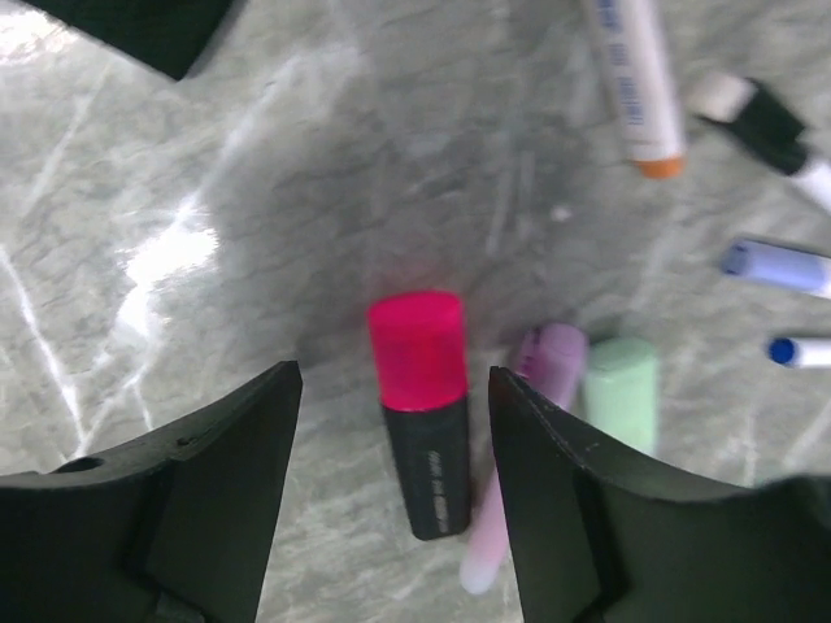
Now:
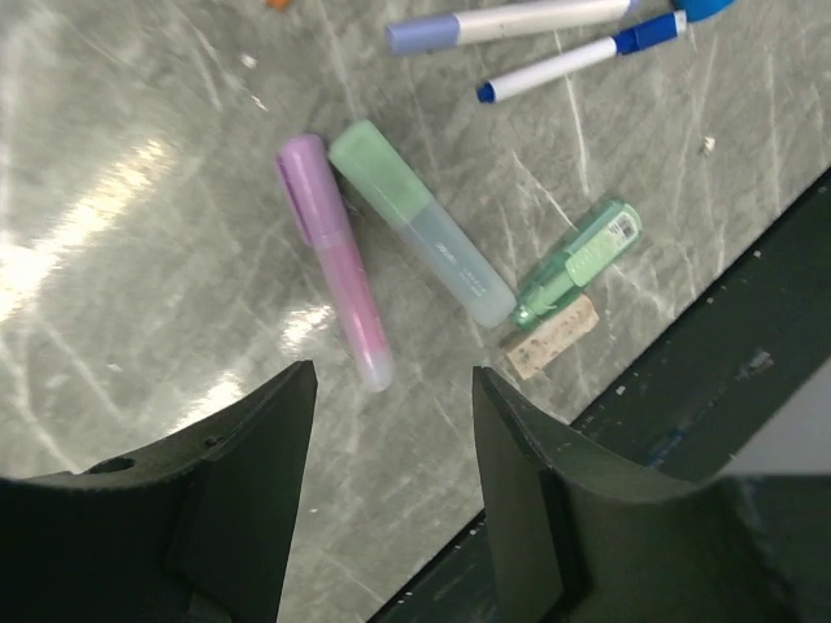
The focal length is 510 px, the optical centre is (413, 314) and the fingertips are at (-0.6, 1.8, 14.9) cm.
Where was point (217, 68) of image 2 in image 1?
[517, 205]
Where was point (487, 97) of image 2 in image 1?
[782, 354]
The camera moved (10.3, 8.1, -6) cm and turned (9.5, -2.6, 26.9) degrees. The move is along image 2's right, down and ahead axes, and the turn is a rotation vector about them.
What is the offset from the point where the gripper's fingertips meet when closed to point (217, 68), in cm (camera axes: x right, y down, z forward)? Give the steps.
Same point in image 1: (517, 205)
Lens distortion: small
Corrected for the turn = (517, 205) rotated by (-9.5, 2.6, -26.9) degrees = (497, 248)
Parallax in x = 497 - 217 = 280 px
Pixels from centre = 497 - 413 = 84 px
Depth = (focal length * move right - pixels from centre * move ahead) / parallax = (510 * 10.3 - 84 * (-6)) / 280 = (5253 - (-504)) / 280 = 5757 / 280 = 20.6 cm
Right of the camera ~ -8.0 cm
Down from the camera ~ -10.0 cm
Offset = (right, down, depth) - fingertips = (-8.0, -10.0, 20.6) - (-0.6, 1.8, 14.9) = (-7.4, -11.8, 5.7) cm
Between the fingers? no
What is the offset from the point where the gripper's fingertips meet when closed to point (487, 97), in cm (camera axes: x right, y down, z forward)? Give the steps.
Same point in image 1: (782, 354)
Lens distortion: small
Corrected for the turn = (782, 354) rotated by (-9.5, 2.6, -26.9) degrees = (814, 256)
Parallax in x = 814 - 487 = 327 px
Pixels from centre = 814 - 413 = 401 px
Depth = (focal length * move right - pixels from centre * move ahead) / parallax = (510 * 10.3 - 401 * (-6)) / 327 = (5253 - (-2406)) / 327 = 7659 / 327 = 23.4 cm
Right of the camera = (x - centre x) * depth / focal length = (487 - 413) * 23.4 / 510 = 3.4 cm
Down from the camera = (y - centre y) * depth / focal length = (97 - 314) * 23.4 / 510 = -10.0 cm
Offset = (right, down, depth) - fingertips = (3.4, -10.0, 23.4) - (-0.6, 1.8, 14.9) = (4.0, -11.8, 8.5) cm
Between the fingers? no
